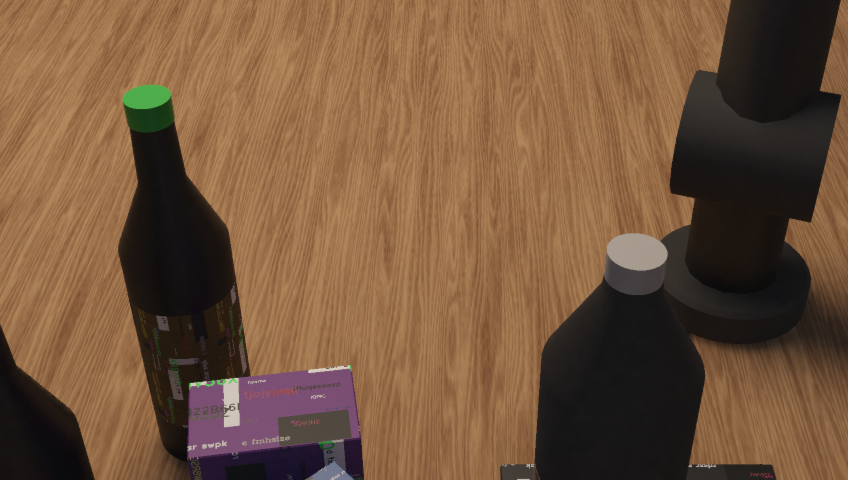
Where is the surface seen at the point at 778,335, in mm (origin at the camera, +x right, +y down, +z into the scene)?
(301, 81, 964)

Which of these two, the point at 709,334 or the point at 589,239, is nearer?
the point at 709,334

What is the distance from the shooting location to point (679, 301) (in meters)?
0.963

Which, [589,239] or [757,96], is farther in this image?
[589,239]

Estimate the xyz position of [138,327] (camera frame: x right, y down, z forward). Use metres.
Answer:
(-0.201, 0.062, 0.801)

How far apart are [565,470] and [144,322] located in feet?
1.072

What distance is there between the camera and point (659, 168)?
1.175 metres

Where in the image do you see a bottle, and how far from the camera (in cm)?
(176, 271), 75.4 cm

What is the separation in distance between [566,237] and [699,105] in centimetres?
23.8

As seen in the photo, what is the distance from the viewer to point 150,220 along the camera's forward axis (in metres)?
0.746

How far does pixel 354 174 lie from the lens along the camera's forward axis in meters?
1.174

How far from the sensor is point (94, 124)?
125.9 cm

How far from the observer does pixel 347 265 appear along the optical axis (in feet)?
3.465

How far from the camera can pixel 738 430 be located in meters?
0.887

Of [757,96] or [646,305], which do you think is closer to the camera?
[646,305]

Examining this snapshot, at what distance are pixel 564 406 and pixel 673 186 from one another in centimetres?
36.9

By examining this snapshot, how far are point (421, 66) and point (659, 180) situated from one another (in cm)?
34.3

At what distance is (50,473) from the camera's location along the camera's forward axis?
0.620 meters
